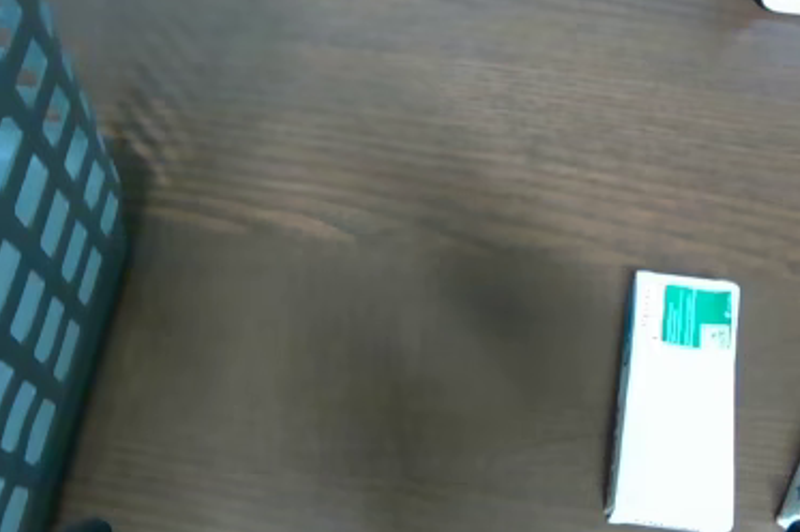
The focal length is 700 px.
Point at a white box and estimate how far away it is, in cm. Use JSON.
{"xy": [670, 492], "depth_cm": 30.4}
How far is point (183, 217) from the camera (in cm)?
38.5
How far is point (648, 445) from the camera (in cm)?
31.3
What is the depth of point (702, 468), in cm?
30.7
